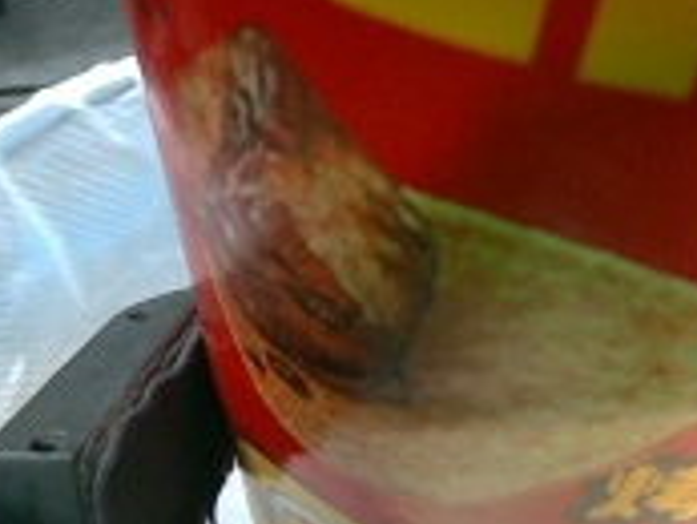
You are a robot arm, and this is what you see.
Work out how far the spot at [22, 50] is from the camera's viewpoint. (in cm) Approximately 176.3 cm.
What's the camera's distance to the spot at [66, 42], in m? The camera is 1.778 m from the spot at [66, 42].
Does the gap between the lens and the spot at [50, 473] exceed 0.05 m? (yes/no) Yes
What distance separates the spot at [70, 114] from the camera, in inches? I'd estimate 10.1 in.
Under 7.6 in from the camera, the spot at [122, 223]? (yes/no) No
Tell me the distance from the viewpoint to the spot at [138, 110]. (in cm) I'd estimate 26.7 cm.
